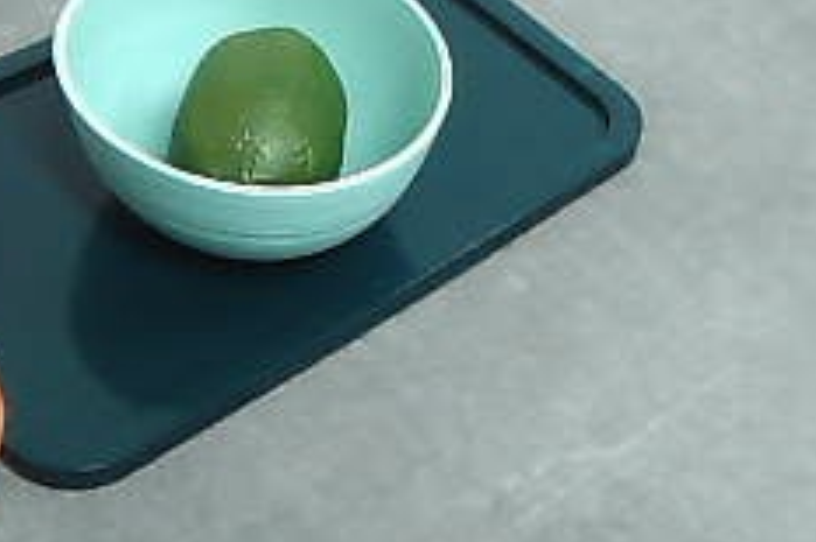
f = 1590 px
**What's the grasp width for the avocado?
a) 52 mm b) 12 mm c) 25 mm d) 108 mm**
a

